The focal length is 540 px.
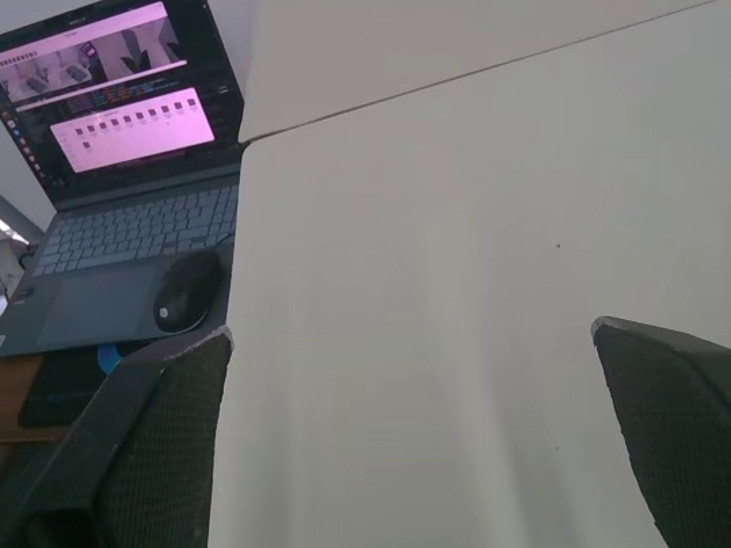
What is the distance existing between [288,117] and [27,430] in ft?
1.54

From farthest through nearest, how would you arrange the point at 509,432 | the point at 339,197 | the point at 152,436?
the point at 339,197, the point at 509,432, the point at 152,436

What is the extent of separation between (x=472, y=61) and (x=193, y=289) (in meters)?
0.37

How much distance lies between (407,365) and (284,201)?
0.410ft

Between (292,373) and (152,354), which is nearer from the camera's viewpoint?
(152,354)

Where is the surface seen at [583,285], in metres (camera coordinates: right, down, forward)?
(0.077, 0.004, 0.189)

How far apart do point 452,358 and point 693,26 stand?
0.21 metres

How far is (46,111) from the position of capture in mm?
675

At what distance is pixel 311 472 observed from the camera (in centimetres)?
17.6

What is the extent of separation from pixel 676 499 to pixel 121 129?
734 mm

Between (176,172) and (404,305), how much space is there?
58.8 centimetres

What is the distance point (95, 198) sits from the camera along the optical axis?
75.8 centimetres

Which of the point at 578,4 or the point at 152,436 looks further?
the point at 578,4

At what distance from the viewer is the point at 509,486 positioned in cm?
15.4

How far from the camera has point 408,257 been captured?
225mm

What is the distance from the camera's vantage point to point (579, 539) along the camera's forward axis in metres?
0.14

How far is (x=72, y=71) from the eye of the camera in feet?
2.10

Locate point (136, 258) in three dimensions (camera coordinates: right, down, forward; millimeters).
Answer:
(-282, -19, 657)

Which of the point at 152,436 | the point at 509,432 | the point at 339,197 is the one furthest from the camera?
the point at 339,197

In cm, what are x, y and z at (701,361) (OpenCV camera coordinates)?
(4.6, 1.2, 7.2)

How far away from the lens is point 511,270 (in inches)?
8.01

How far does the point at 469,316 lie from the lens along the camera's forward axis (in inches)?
7.74

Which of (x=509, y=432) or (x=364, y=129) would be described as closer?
(x=509, y=432)
